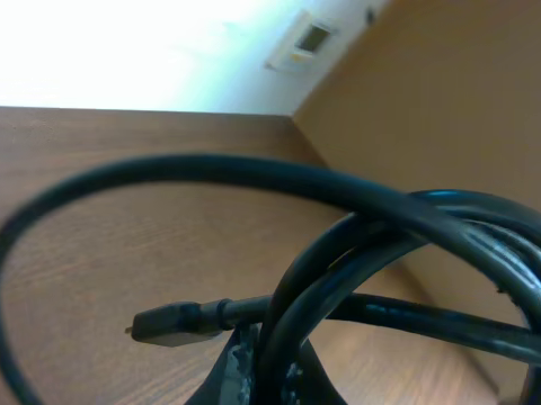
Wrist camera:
<question>Tell me how far into the scene the point at (491, 304) sits, measured from the camera. (Unit: cm)</question>
<answer>approximately 77.8 cm</answer>
<question>Tell me the distance from the viewpoint to the point at (228, 41). (Unit: cm)</question>
<answer>approximately 61.2 cm</answer>
<question>Roughly how much farther back than the point at (452, 324) is the point at (282, 231)? (Unit: cm)</question>
<answer>approximately 58.3 cm</answer>
<question>I need to know which of the point at (484, 379) and the point at (132, 227) is farther from the camera.</question>
<answer>the point at (484, 379)</answer>
<question>Guess how far the point at (189, 259) is from the lens. (Unit: cm)</question>
<answer>approximately 50.0 cm</answer>
